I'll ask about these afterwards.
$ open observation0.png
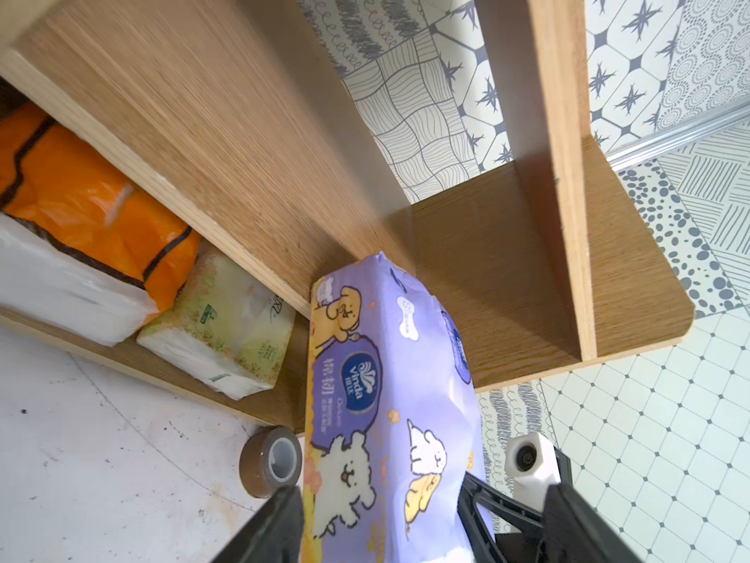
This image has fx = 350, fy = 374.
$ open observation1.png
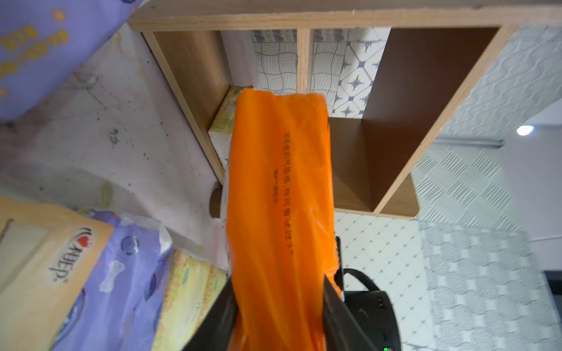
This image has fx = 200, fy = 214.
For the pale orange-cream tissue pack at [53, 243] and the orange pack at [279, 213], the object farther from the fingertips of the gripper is the pale orange-cream tissue pack.
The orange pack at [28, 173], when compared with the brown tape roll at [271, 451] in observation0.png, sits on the left.
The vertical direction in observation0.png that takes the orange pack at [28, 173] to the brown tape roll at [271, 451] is down.
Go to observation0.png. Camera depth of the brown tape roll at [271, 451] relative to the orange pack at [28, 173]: farther.
